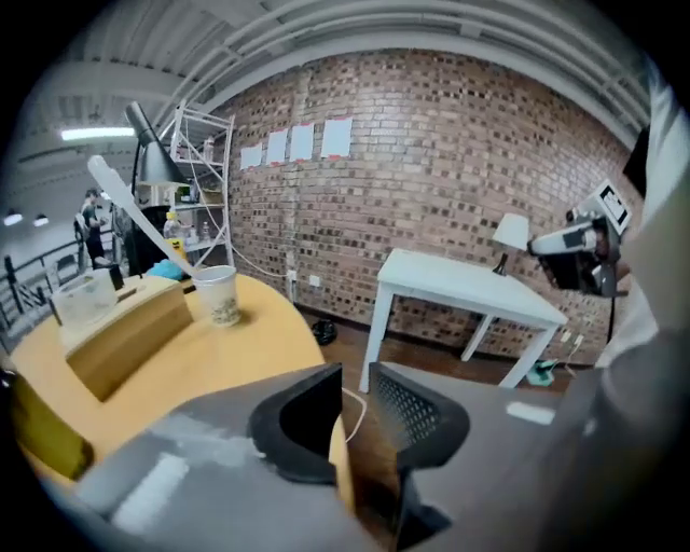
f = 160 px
Question: Between the pale sheets at (303, 141) and the point at (374, 331), which is nearer the lens?
Answer: point at (374, 331)

Question: The point at (430, 259) and the point at (383, 284): which one is nearer to the camera?
Answer: point at (383, 284)

Question: Which of these is closer to the viewer: the point at (216, 369) or the point at (311, 239)?
Answer: point at (216, 369)

Question: Distance from camera to the point at (211, 262): does it exceed 3000 mm? Write 1 for yes and 0 for no.
Answer: 0

Question: is the point at (287, 274) further away than 920 mm from cam
Write 1 for yes and 0 for no.
Answer: 1

